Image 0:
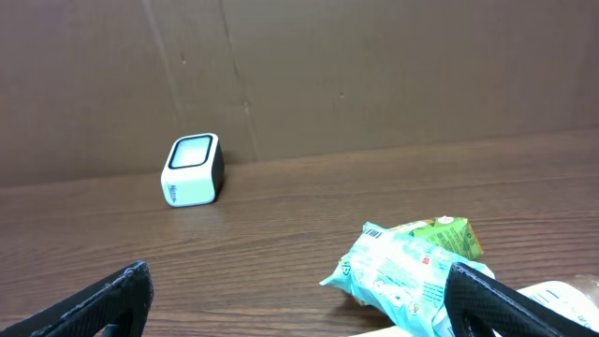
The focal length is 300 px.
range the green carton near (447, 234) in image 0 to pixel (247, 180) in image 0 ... 381 mm.
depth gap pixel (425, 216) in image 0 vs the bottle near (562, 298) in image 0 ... 182 mm.
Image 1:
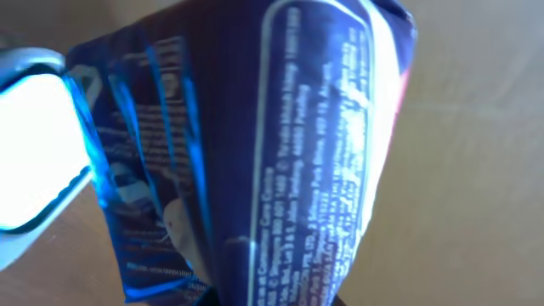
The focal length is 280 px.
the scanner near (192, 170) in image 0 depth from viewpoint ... 511 mm.
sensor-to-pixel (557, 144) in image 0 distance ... 521 mm.
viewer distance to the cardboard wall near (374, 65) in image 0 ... 556 mm.
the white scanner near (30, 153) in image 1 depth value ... 149 mm.
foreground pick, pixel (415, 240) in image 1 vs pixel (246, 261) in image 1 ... Pixel (246, 261) in image 1.
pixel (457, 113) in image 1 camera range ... 267 mm.
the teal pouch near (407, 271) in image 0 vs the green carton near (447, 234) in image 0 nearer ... The teal pouch.
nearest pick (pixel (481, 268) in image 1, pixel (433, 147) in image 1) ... Pixel (433, 147) in image 1.
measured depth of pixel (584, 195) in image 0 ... 390 mm.
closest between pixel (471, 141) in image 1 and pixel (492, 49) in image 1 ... Pixel (492, 49) in image 1.
